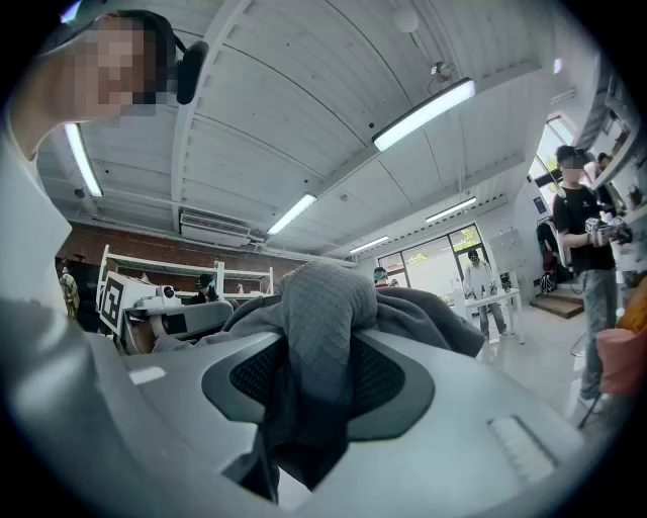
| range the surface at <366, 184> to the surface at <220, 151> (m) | 2.17 |
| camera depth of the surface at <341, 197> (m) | 2.64 |
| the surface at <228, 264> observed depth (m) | 3.12 |
